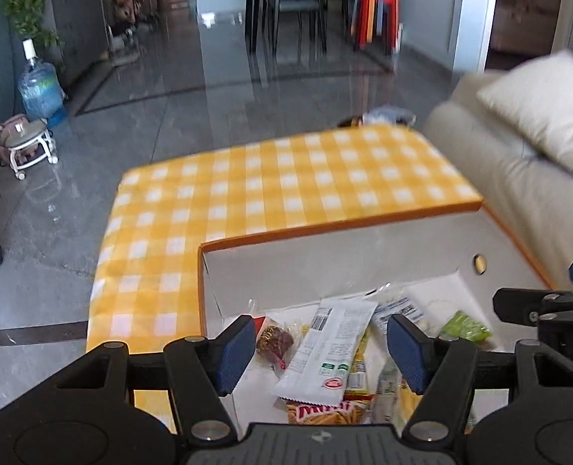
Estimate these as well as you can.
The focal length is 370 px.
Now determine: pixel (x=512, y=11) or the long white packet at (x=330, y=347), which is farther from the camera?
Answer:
Pixel (x=512, y=11).
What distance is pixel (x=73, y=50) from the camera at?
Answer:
222.1 centimeters.
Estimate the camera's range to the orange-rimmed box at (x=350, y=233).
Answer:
34.8 centimeters.
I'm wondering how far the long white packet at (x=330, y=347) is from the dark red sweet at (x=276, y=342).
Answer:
5.1 centimeters.
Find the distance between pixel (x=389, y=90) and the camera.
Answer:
202.0 centimeters.
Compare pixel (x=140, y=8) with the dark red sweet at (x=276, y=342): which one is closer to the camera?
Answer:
The dark red sweet at (x=276, y=342).
